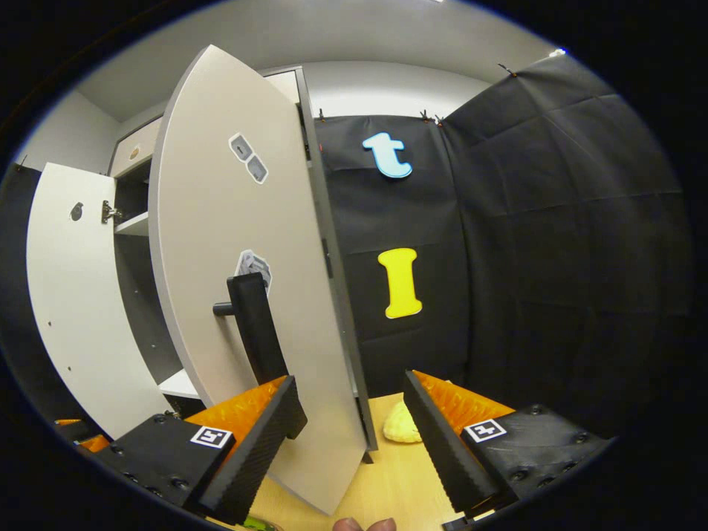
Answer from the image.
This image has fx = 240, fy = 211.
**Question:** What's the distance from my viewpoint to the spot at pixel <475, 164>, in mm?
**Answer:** Somewhere near 890 mm.

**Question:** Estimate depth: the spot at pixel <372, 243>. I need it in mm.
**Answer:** 987 mm, roughly.

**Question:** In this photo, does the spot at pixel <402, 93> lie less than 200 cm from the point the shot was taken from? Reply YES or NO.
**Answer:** YES

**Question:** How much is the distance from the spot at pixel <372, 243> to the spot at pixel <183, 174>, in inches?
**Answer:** roughly 35.1 in

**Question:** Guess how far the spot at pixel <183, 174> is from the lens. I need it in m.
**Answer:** Close to 0.115 m.

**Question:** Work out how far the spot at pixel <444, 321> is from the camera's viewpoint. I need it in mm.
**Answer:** Somewhere near 1021 mm.

